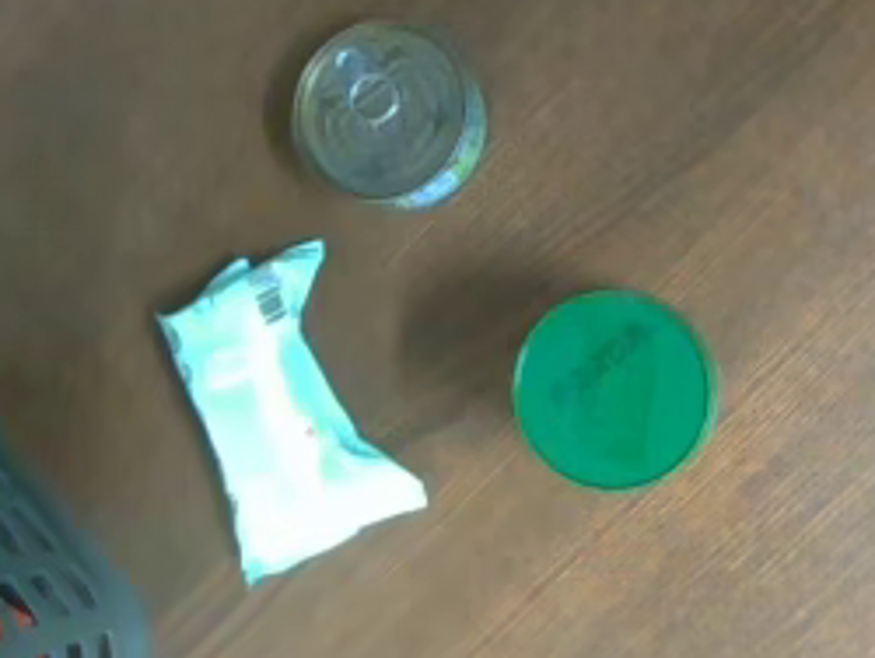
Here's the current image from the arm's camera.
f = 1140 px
If you stood behind the lens, would the pale mint packet near [313, 484] be on your right compared to the green-lidded jar near [617, 383]?
Answer:
No.
If the image is rotated 180 degrees, which side of the green-lidded jar near [617, 383] does the pale mint packet near [313, 484] end up on: right or left?
Answer:
Right.
